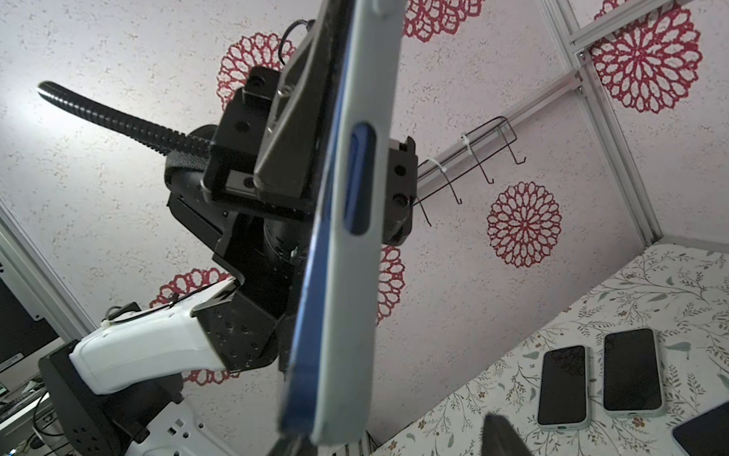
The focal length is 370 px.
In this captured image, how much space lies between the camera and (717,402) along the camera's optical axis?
39.2 cm

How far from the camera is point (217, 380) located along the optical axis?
721 millimetres

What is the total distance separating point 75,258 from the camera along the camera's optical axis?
2.238 feet

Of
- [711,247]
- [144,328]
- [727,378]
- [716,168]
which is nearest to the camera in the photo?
[144,328]

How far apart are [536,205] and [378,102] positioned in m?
0.759

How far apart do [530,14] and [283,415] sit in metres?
0.837

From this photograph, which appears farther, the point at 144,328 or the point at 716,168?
the point at 716,168

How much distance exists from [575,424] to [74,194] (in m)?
0.858

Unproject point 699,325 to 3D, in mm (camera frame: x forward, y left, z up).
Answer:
(484, -491, -134)

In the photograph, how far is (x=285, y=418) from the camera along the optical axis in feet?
0.246

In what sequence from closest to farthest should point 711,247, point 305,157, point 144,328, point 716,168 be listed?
1. point 305,157
2. point 144,328
3. point 716,168
4. point 711,247

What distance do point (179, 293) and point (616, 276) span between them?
0.839 metres

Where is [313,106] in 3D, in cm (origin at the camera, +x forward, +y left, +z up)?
(14.0, 1.8, 4.3)

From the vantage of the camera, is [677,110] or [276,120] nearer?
[276,120]

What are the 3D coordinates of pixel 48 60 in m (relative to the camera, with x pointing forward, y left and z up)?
(0.649, 0.509, 0.256)

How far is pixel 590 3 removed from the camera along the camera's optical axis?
0.626m

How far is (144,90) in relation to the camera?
0.664 metres

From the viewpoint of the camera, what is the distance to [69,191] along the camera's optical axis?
0.672 m

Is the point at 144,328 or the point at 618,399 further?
the point at 618,399

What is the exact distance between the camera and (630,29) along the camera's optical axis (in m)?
0.583

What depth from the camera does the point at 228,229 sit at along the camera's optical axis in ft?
0.847

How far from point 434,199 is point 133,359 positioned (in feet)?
1.760

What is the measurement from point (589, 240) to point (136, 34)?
941 millimetres
